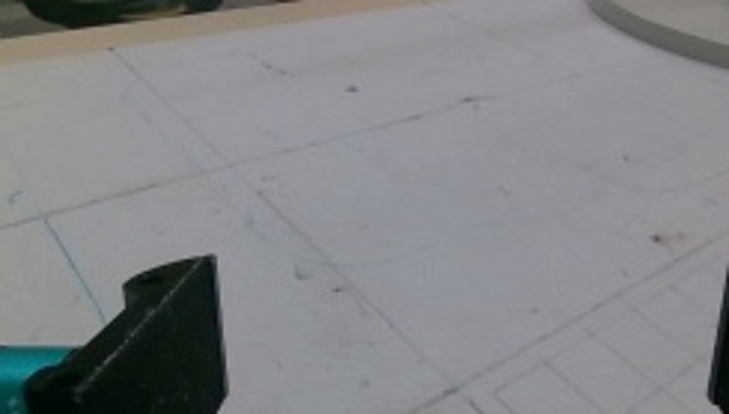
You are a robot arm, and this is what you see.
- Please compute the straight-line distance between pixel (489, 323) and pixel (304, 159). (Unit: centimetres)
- About 10.5 cm
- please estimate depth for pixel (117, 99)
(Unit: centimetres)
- About 28.3 cm
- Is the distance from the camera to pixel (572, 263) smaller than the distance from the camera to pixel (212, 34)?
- Yes
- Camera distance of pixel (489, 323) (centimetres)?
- About 17.8 cm
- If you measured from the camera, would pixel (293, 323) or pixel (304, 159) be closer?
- Pixel (293, 323)
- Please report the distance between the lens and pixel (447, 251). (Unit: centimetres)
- About 20.5 cm
